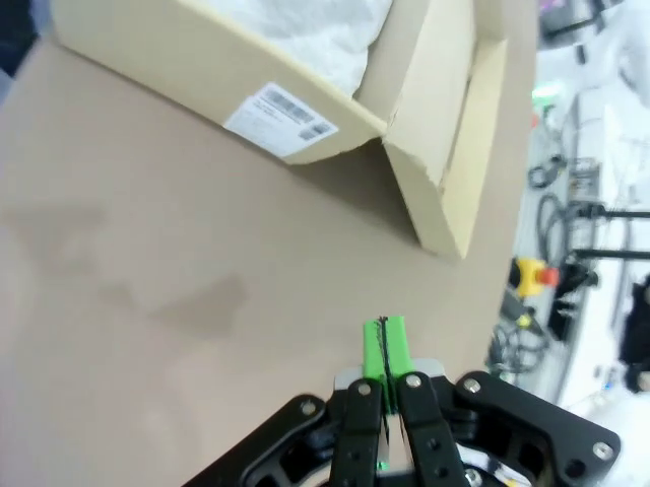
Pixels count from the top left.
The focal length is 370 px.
For this image, determine the depth of pixel x=535, y=420. Use m. Round it.
0.08m
For this image, determine the depth of pixel x=350, y=340. Use m. Round it.
0.34m
Out of pixel x=201, y=120 and pixel x=532, y=289, which one is the farther away?
Pixel x=532, y=289
Tell me how far into the scene pixel x=289, y=131 sits, measured from the camera. Use m. Round it.
0.22m
Compute the depth of pixel x=282, y=80 in camera coordinates. Use m. Round it.
0.17m
If I'm looking through this camera, how far away is pixel x=611, y=130? Use m. Round it.
0.95m
Estimate the distance that separates pixel x=282, y=80 and pixel x=201, y=120. Use m. Round it.
0.11m
